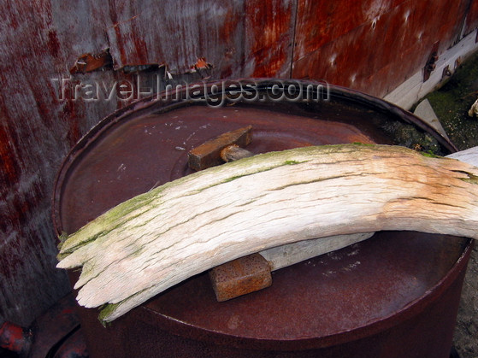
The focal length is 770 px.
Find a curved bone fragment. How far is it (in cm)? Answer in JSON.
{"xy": [277, 216], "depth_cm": 98.2}
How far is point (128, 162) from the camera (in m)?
1.172
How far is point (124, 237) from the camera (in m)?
0.954
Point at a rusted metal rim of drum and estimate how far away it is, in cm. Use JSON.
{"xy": [264, 342], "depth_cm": 94.0}
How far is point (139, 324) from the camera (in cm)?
98.5
